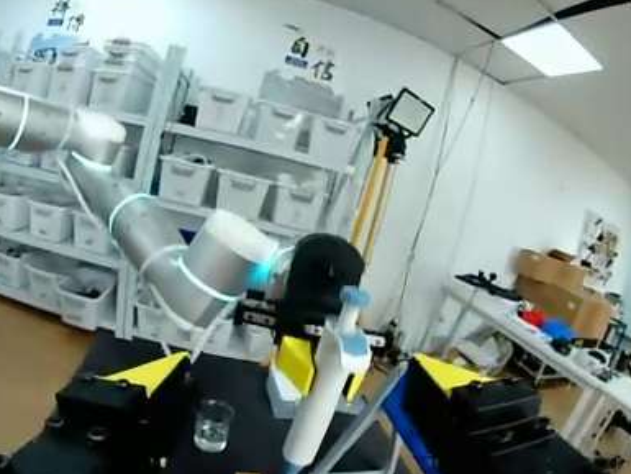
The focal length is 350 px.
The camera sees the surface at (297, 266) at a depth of 0.31 meters.
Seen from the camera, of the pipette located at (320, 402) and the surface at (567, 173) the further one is the surface at (567, 173).
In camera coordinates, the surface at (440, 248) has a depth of 2.85 meters.
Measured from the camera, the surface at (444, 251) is 2.87 meters away.
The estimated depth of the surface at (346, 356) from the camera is 0.18 meters.
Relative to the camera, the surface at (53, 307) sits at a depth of 1.69 meters.
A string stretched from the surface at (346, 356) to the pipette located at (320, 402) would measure 0.05 meters.
